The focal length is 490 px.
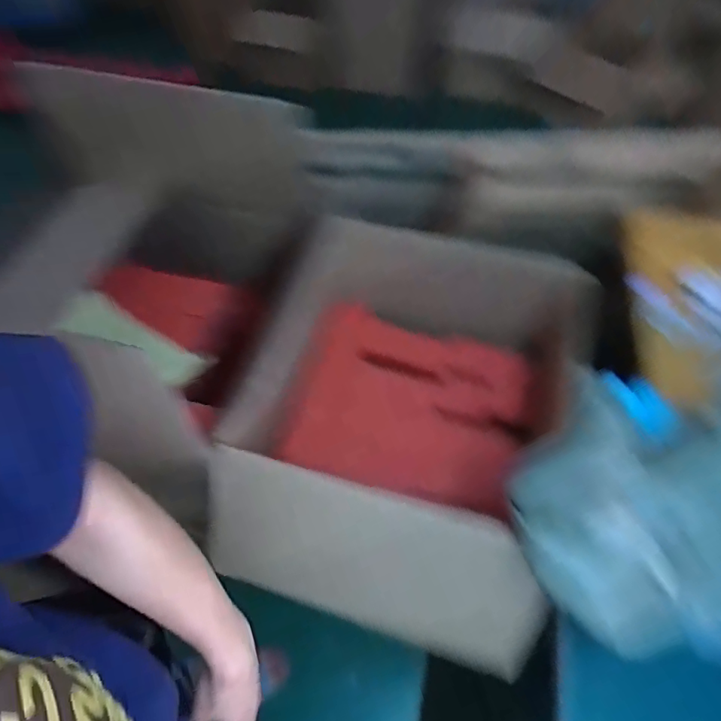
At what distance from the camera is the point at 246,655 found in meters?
0.467

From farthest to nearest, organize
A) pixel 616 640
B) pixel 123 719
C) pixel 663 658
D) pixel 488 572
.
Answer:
pixel 663 658 > pixel 488 572 > pixel 616 640 > pixel 123 719

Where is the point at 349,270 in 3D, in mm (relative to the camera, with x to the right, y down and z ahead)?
(-20, -167, 920)

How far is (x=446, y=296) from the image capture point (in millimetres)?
1012

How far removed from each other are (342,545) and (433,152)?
74.9cm

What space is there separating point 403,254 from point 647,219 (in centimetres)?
54.2

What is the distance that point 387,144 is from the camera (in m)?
0.964

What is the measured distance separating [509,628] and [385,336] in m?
0.595

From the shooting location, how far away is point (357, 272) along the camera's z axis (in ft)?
3.027

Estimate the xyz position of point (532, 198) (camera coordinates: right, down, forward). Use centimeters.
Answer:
(35.6, -33.5, 102.2)

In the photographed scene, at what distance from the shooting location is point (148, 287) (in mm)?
874

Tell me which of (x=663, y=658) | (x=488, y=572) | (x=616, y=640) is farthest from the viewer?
(x=663, y=658)

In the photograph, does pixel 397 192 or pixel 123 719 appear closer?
pixel 123 719

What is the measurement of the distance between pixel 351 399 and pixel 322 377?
0.077 m

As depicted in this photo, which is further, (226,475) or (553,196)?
(553,196)

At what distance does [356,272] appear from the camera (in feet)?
3.028

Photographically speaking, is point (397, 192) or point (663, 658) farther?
point (397, 192)

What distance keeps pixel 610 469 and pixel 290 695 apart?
0.994 meters

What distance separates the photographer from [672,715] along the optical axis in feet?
2.097

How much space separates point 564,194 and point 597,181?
0.064 meters

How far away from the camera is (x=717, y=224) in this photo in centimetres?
103.6

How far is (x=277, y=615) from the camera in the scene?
119.0 centimetres

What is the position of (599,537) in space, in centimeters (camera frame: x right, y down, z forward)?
(25.9, 19.2, 53.6)
